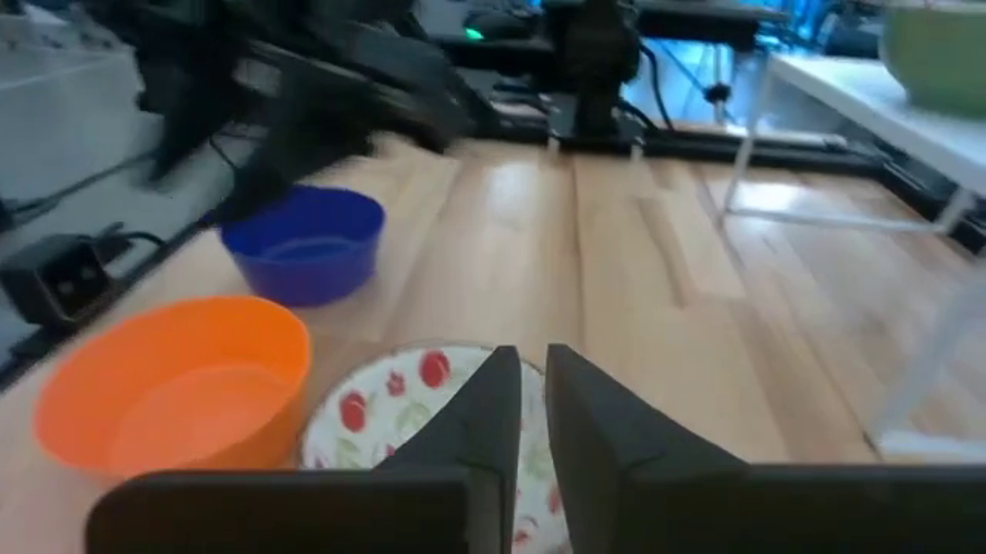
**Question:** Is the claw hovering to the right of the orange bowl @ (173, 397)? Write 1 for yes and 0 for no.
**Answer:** 1

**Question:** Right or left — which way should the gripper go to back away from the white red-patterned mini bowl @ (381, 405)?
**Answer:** right

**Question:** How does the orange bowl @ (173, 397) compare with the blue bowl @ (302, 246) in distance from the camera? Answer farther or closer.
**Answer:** closer

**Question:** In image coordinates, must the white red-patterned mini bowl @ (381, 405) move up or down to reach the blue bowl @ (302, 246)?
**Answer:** up

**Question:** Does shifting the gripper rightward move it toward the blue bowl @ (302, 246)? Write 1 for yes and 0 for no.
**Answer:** 0

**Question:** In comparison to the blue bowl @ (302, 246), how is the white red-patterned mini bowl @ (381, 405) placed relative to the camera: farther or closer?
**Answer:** closer

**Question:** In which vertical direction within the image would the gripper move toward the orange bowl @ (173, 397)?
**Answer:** down

